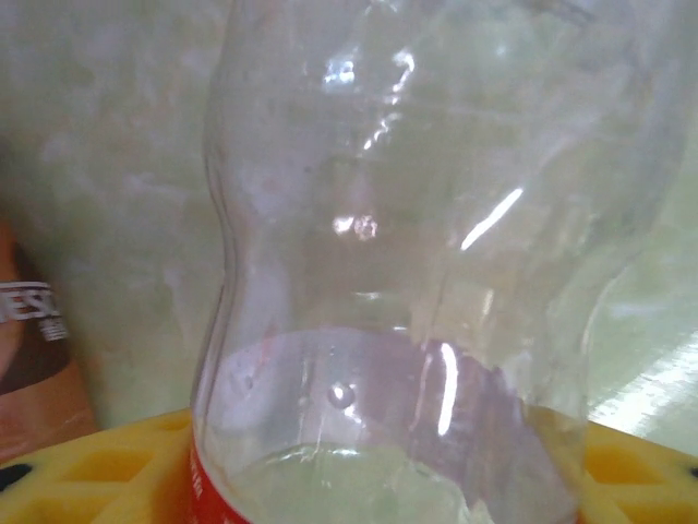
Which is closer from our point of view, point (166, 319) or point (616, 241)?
point (616, 241)

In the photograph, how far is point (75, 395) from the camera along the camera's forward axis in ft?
0.453

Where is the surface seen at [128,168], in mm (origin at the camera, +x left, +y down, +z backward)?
(79, -33, -152)

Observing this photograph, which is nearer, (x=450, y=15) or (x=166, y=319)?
(x=450, y=15)

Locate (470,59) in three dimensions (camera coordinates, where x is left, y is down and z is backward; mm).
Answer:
(-39, -64, -136)

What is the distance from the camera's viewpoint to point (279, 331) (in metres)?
0.151

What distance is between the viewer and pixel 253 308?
15.3 cm

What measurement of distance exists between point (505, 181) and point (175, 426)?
0.116 m

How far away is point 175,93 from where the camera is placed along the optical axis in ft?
0.481

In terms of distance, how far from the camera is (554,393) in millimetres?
143

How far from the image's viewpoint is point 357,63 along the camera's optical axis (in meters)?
0.140

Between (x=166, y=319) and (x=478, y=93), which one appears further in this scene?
(x=166, y=319)

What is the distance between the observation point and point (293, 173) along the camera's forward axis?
14.6 cm

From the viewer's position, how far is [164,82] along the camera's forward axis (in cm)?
14.6

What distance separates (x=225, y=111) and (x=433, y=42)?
7.2 cm

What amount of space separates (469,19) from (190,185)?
0.107m

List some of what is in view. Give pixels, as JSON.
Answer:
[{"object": "clear bottle", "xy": [436, 273]}]

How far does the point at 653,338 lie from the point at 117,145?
0.194 m
